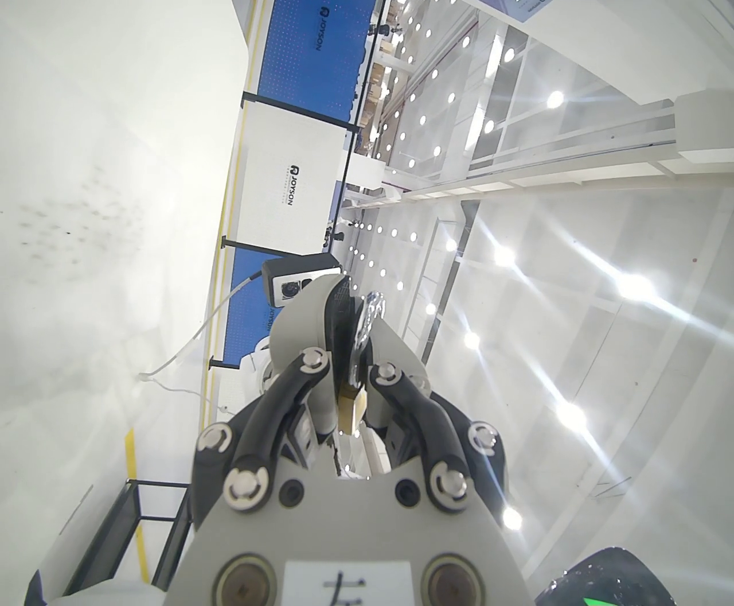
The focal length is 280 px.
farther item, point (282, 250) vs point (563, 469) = point (563, 469)
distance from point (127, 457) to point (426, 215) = 29.4 feet
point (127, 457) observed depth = 5.9 feet
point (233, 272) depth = 10.3 feet
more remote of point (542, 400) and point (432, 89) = point (432, 89)
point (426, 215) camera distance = 29.1 feet
